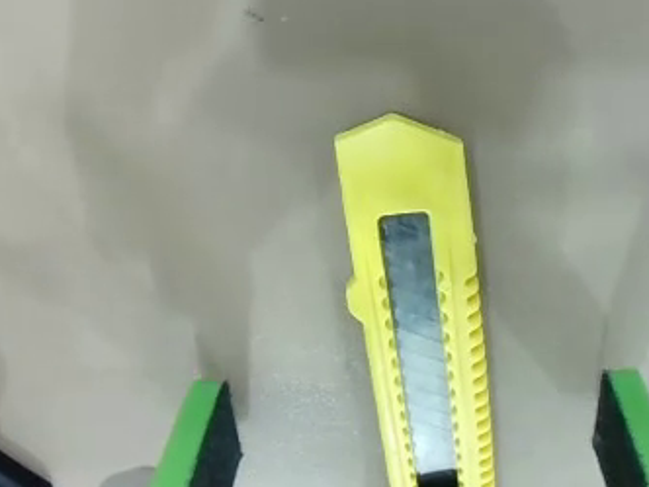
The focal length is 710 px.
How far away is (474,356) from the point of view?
13.9 centimetres

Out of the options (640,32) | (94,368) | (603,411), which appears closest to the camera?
(640,32)

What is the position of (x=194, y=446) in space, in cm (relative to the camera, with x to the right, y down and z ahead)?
(-2.3, 3.6, 12.2)

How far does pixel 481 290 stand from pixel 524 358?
21 millimetres

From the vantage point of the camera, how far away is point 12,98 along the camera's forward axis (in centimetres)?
13.1

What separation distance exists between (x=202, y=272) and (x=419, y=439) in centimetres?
5.9

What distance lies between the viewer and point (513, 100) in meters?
0.123

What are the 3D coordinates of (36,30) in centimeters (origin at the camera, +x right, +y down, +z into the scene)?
(-5.6, -3.9, 12.4)

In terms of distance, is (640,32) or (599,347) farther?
(599,347)

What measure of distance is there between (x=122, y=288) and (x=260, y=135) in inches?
1.86

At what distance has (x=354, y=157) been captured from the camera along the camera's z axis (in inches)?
4.82

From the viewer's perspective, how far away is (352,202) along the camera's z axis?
0.126 metres

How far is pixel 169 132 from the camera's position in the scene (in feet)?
0.432

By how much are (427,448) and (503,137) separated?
72mm

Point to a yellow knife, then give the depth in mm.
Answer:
[425,356], 141 mm

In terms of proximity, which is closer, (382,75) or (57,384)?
(382,75)

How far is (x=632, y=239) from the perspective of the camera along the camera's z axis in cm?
13.4

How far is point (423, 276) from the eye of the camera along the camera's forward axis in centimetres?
13.3
